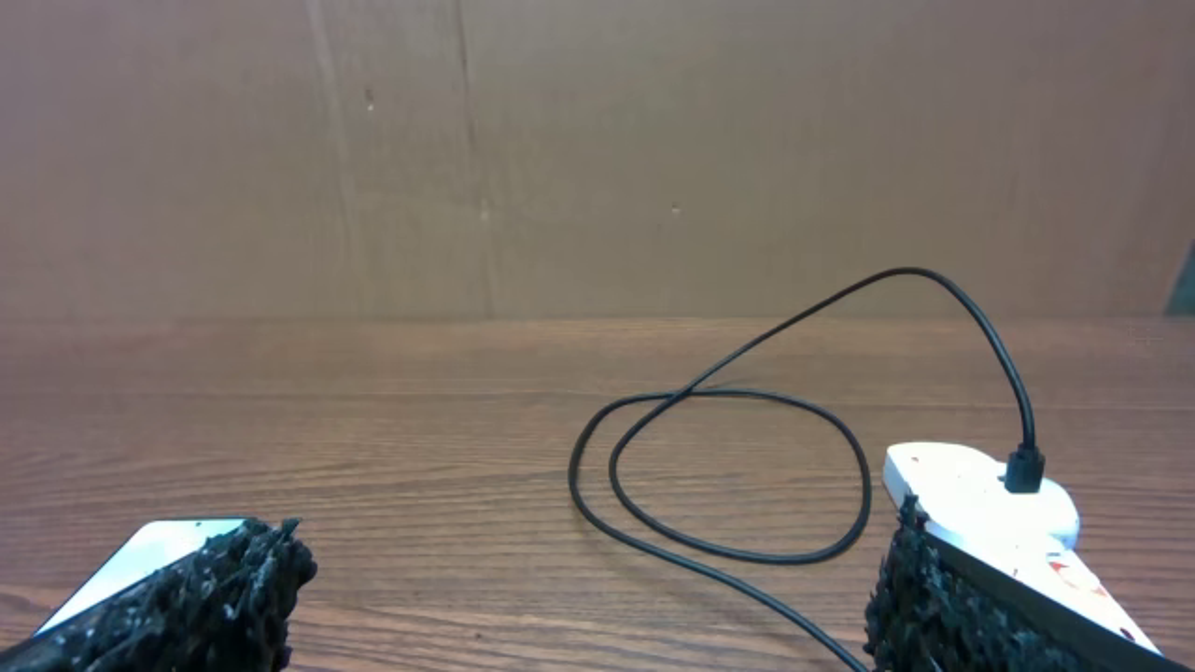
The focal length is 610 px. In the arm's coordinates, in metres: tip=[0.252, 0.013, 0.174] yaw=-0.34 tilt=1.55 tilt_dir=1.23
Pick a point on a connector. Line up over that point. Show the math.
Connector: at (1027, 463)
Spot straight below the gripper: below the image
Error right in the image ≈ 0.198 m
Error up in the image ≈ 0.155 m
Image right, in the arm's axes = (cos(yaw), sin(yaw)) = (cos(-0.34), sin(-0.34)) = (0.943, -0.333)
Image up, in the arm's axes = (-sin(yaw), cos(yaw)) = (0.333, 0.943)
Move = error right × image right + error up × image up = 0.198 × (0.943, -0.333) + 0.155 × (0.333, 0.943) = (0.238, 0.080) m
Target = tip + move = (0.252, 0.013) + (0.238, 0.080) = (0.490, 0.093) m
Distance to move = √(0.238² + 0.080²) = 0.251 m
Lined up already (within 0.02 m)? 0.251 ≥ 0.02, so no
